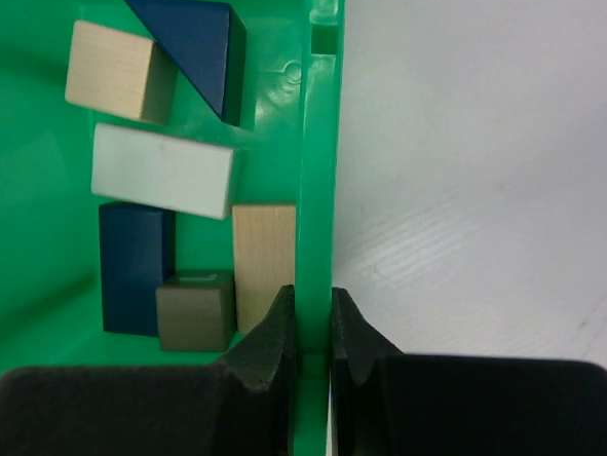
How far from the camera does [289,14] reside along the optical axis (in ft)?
0.615

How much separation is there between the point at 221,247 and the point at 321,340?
107 millimetres

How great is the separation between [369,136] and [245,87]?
0.063 metres

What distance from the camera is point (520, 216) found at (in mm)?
196

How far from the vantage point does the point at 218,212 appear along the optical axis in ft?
0.615

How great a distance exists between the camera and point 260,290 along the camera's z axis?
0.194 meters

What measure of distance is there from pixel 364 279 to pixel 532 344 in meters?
0.096

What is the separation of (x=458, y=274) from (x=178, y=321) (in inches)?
5.47

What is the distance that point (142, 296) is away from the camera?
196mm

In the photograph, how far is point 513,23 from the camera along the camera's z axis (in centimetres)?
18.2

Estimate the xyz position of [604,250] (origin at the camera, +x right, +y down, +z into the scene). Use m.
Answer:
(0.152, 0.011, 0.195)

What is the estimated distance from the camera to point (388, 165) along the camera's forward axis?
0.645 ft

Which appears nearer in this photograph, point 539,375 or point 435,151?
point 539,375

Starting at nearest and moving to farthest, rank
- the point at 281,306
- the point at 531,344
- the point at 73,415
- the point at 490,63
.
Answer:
the point at 73,415 → the point at 281,306 → the point at 490,63 → the point at 531,344

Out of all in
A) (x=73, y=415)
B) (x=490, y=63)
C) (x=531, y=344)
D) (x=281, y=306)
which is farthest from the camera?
(x=531, y=344)

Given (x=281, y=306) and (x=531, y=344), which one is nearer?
(x=281, y=306)

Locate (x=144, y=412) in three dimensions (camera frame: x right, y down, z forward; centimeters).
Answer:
(-1.3, 1.5, 3.2)

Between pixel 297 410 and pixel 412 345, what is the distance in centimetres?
11.5

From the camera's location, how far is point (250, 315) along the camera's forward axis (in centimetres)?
19.6

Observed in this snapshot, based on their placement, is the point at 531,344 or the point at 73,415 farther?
the point at 531,344

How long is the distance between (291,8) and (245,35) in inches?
0.94

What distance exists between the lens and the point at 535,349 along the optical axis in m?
0.206

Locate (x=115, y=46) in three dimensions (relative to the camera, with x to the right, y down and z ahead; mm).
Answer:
(-78, -76, 172)
